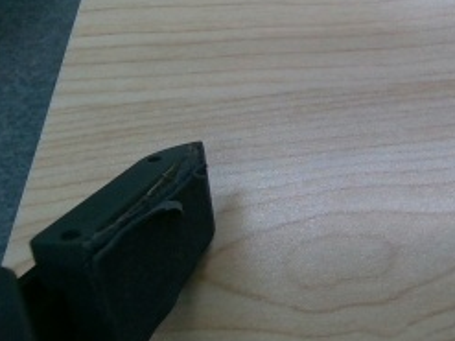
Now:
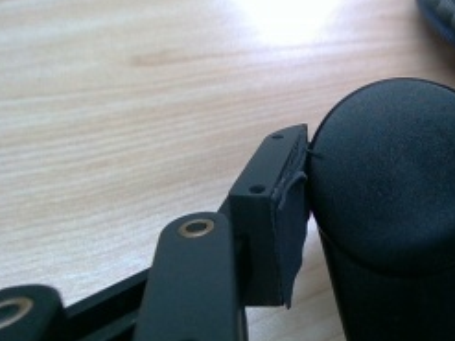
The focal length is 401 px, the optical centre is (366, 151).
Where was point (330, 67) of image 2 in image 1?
out of view
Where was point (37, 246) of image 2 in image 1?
out of view
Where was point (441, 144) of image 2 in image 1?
out of view
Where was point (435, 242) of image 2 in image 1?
out of view
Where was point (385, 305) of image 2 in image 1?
out of view
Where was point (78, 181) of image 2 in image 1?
out of view
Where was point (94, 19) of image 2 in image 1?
out of view
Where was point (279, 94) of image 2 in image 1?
out of view
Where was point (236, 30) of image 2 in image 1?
out of view
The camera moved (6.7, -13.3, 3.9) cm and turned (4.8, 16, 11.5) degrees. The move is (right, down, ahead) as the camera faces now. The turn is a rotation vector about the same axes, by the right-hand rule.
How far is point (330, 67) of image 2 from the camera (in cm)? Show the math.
Match in image 1: out of view, so can't triangulate
Depth ≈ 18.2 cm
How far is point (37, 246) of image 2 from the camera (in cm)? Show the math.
Match in image 1: out of view, so can't triangulate
Depth ≈ 12.6 cm
